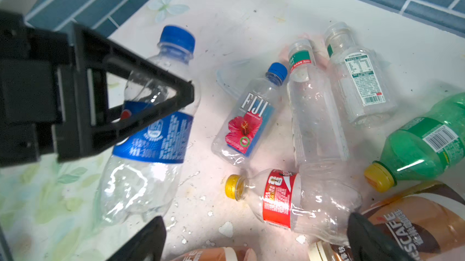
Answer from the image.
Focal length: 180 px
If the yellow cap located at (379, 176) were shoved straight toward the pink flower label located at (248, 120), which way would it slide in the camera's view, right or left? left
In top-left-origin pixel coordinates, is the y of the yellow cap located at (379, 176) minus the y of the pink flower label located at (248, 120) negative or positive? positive
After swapping the positions of the pink flower label located at (248, 120) and the yellow cap located at (379, 176) in an editor, which side of the pink flower label located at (248, 120) is the yellow cap located at (379, 176) on, right or left? left
